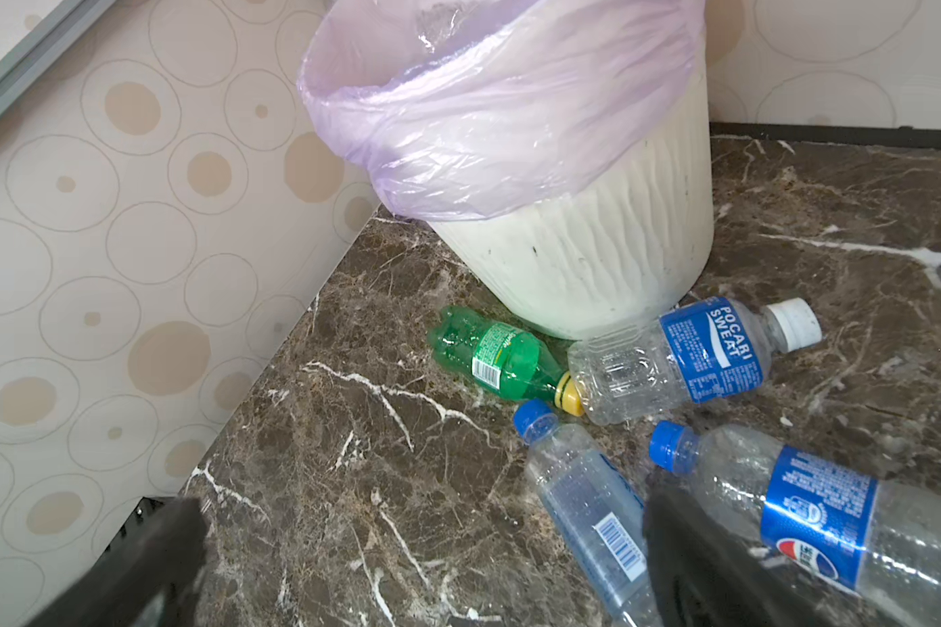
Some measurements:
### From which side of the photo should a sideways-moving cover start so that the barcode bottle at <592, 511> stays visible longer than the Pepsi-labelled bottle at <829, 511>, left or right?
Right.

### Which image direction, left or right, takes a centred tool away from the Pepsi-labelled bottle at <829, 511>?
Left.

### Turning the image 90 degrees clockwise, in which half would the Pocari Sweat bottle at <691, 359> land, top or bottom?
Bottom.

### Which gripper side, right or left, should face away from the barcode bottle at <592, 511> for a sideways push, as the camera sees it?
Left.

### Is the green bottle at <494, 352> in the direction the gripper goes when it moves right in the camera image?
Yes.

